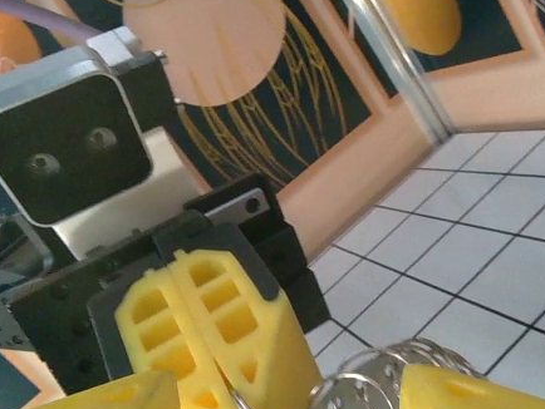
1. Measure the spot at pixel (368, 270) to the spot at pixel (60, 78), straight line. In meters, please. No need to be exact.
Roughly 0.59 m.
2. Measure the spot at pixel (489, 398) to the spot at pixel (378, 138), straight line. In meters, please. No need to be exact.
Roughly 0.84 m.
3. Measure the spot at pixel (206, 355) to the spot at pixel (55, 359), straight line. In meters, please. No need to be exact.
Roughly 0.07 m.
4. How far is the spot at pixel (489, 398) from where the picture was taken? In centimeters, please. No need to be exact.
The spot at pixel (489, 398) sits about 7 cm away.
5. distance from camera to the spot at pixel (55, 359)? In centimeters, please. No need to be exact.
17 cm from the camera.
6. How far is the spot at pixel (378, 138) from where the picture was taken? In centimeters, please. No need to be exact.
Close to 89 cm.
